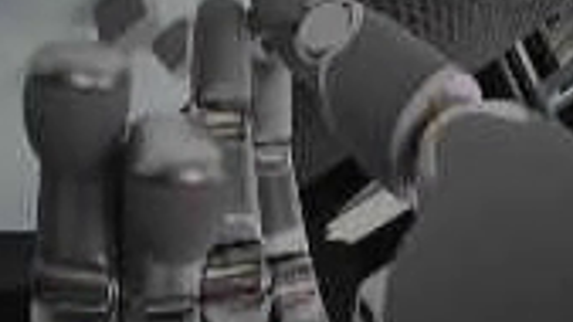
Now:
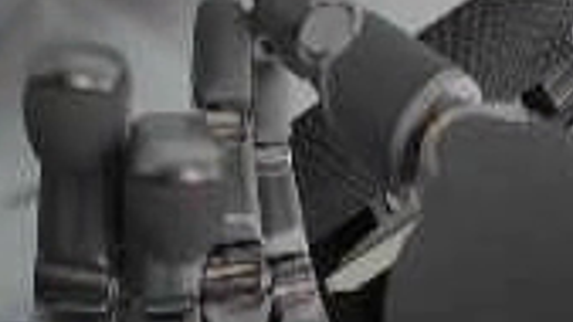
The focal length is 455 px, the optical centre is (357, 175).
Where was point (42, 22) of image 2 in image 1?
out of view
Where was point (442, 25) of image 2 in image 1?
out of view
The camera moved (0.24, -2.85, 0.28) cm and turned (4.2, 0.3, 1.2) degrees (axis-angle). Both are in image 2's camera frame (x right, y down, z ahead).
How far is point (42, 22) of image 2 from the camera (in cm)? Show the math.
Same point in image 1: out of view, so can't triangulate
Depth by eye: about 10.9 cm
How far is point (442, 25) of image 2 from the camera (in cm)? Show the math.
Same point in image 1: out of view, so can't triangulate
Depth by eye: about 29.4 cm
